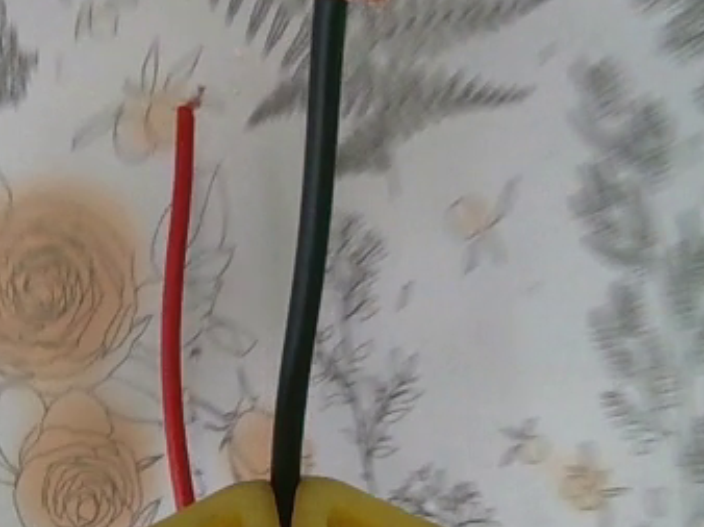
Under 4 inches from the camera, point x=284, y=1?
No
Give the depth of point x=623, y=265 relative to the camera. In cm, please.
18.6 centimeters, roughly.
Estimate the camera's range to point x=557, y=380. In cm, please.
Somewhere near 18.4 centimeters.
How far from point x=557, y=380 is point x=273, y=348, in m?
~0.062 meters
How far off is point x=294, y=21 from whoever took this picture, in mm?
Roughly 171 millimeters.
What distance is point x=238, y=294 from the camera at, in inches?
Depth: 6.7 inches.
